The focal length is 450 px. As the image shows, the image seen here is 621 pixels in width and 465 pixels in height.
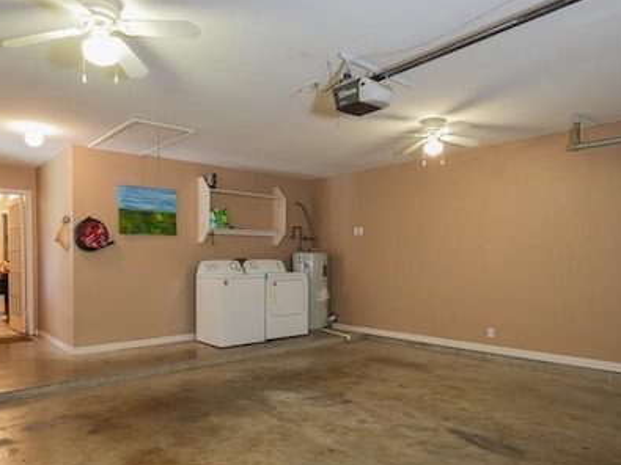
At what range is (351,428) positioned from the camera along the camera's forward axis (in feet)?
10.2

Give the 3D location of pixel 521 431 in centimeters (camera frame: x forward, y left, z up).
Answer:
(309, -149, -141)

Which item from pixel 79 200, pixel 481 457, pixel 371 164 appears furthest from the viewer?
pixel 371 164

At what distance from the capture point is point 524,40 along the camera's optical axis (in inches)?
112

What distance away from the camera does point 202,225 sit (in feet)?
19.9

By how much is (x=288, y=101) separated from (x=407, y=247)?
303cm

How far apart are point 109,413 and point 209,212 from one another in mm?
3201

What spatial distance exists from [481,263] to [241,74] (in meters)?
3.63

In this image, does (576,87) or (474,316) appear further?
(474,316)

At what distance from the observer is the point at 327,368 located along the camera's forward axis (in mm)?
4840

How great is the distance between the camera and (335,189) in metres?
7.22

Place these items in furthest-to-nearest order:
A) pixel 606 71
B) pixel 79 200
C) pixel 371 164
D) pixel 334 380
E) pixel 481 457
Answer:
pixel 371 164 → pixel 79 200 → pixel 334 380 → pixel 606 71 → pixel 481 457

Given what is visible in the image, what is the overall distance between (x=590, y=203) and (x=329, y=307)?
12.4 feet

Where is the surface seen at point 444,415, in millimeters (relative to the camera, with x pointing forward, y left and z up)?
(3394, -1038, -1431)

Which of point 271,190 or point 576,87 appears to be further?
point 271,190

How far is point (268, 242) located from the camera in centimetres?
696

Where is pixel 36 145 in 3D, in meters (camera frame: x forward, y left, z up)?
(4.83, 2.93, 0.92)

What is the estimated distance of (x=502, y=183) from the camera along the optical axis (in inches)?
209

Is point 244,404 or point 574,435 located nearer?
point 574,435

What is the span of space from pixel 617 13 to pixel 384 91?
1.31m

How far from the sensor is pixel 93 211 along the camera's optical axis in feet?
17.4

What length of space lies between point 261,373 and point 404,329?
7.74ft

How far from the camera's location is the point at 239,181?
665 cm
